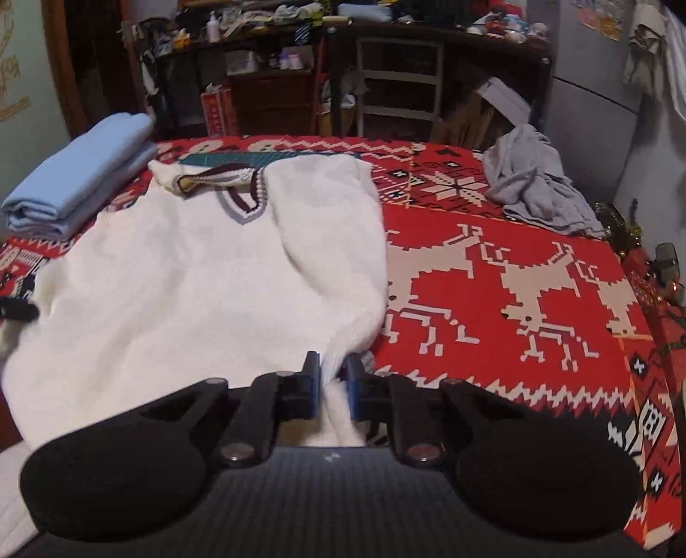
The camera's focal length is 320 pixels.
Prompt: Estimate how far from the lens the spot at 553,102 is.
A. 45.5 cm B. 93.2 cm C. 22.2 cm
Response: B.

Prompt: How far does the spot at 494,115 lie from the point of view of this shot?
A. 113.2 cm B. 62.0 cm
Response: A.

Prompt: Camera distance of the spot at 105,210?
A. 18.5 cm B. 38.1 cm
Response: B.

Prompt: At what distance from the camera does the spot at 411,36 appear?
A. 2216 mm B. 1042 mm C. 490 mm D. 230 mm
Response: B.

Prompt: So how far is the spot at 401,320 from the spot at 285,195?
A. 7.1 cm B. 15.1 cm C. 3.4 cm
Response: B.

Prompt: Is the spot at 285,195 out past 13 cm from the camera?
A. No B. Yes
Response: B.

